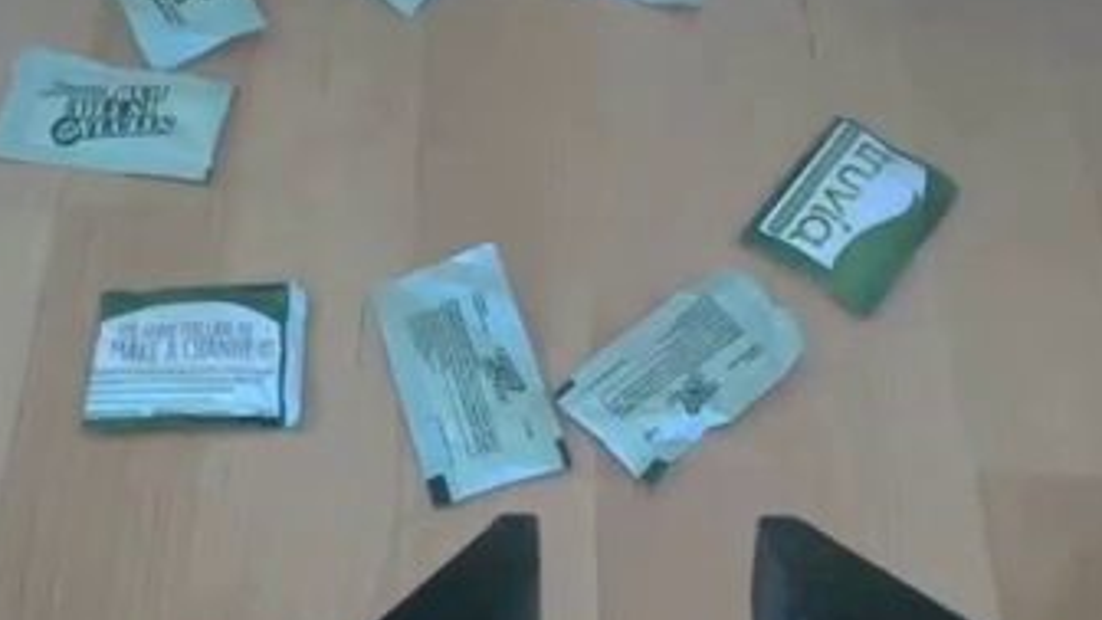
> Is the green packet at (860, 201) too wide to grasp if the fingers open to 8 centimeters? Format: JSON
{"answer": false}
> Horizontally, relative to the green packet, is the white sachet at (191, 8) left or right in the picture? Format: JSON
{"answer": "left"}
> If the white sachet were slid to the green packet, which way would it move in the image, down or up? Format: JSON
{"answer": "down"}
